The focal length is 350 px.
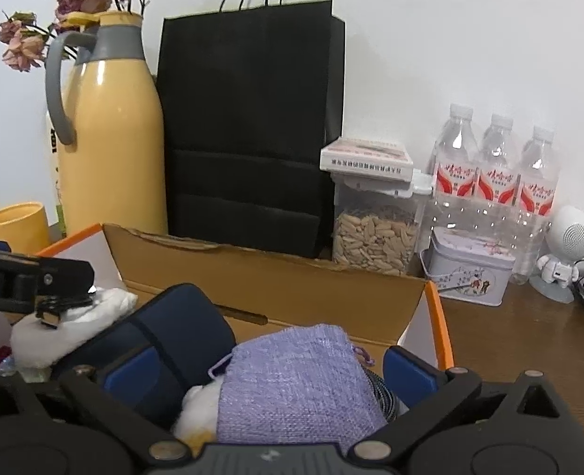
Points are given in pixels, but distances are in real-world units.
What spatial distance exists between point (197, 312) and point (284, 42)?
31.8 centimetres

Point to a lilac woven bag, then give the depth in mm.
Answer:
(299, 389), 167 mm

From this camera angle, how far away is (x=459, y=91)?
16.65 inches

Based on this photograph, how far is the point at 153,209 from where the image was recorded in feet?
1.292

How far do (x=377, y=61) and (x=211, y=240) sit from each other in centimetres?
34.9

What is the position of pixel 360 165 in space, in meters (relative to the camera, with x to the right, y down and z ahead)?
(0.070, -0.074, 0.347)

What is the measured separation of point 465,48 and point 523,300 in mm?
353

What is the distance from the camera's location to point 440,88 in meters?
0.431

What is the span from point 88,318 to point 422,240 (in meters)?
0.386

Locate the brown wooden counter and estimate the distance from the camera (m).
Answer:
[552,349], 0.287 m

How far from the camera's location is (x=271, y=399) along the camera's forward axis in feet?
0.514

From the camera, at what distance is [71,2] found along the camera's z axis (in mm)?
309

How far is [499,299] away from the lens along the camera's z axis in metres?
0.367

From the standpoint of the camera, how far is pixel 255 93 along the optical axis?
40.1 centimetres

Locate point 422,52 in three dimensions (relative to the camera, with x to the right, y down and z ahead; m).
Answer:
(0.186, -0.263, 0.419)

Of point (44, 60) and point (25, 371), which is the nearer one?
point (25, 371)

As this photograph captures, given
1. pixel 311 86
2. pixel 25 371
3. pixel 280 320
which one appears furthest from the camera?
pixel 311 86

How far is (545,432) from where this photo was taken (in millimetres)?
48

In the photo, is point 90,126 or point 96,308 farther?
point 90,126
